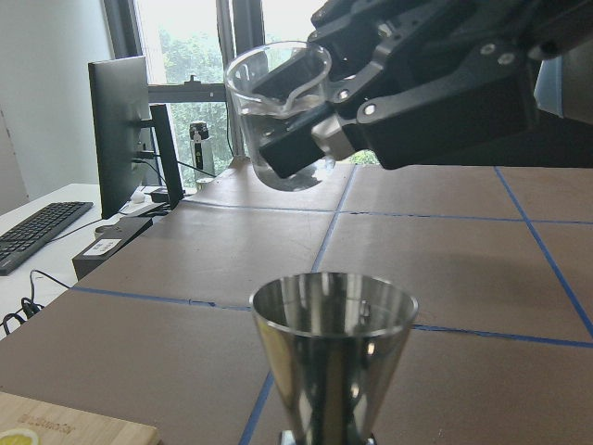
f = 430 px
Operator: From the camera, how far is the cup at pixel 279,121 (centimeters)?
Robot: 19.7 cm
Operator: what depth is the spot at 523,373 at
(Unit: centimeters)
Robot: 50.9 cm
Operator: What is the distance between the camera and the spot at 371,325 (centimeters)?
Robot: 20.1 cm
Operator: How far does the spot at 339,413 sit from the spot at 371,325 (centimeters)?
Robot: 5.0 cm
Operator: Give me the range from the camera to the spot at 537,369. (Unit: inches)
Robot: 20.2 in
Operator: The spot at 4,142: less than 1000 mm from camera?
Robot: no
